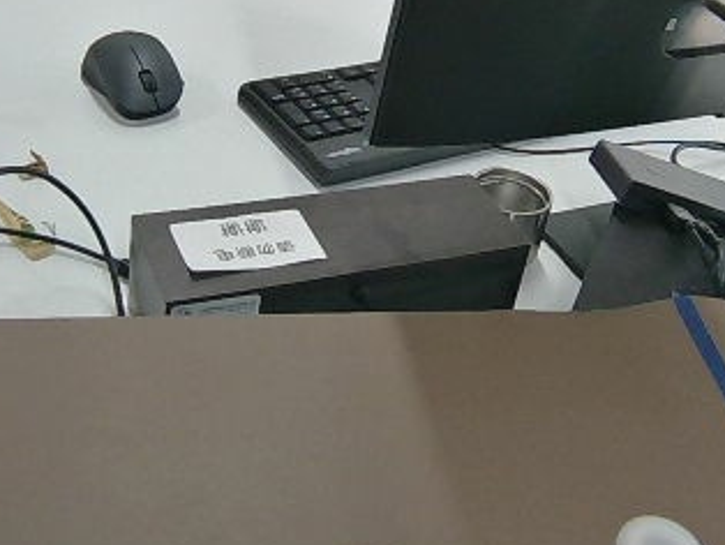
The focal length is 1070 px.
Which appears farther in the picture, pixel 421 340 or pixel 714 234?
pixel 714 234

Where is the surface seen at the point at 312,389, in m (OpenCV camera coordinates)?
(-0.022, 0.051, 0.478)

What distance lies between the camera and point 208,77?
35.08 inches

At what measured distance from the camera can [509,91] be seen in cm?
59.1

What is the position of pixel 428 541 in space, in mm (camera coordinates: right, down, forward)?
(25, 103, 423)

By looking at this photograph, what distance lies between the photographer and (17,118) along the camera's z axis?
802 mm

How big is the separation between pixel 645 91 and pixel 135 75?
1.314ft

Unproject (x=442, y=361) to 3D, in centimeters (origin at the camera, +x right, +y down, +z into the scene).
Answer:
(3.7, 4.1, 50.3)

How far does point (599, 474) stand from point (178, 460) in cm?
17.6

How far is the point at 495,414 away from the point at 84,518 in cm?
18.0

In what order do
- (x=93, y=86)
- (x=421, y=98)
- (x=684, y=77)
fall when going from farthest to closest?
(x=93, y=86) > (x=684, y=77) > (x=421, y=98)

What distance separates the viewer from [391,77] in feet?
1.83

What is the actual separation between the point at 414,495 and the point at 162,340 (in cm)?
13.4

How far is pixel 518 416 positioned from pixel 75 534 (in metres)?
0.19

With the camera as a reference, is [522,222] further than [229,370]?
Yes

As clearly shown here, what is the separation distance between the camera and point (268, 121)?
0.83 m

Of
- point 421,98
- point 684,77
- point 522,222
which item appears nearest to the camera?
point 421,98

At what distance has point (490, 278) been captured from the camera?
65.1 centimetres

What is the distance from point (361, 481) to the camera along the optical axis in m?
0.44

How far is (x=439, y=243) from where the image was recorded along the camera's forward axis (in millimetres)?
640

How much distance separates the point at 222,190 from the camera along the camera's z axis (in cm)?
76.9

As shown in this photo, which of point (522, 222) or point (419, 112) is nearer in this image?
point (419, 112)

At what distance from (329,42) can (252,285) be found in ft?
1.46
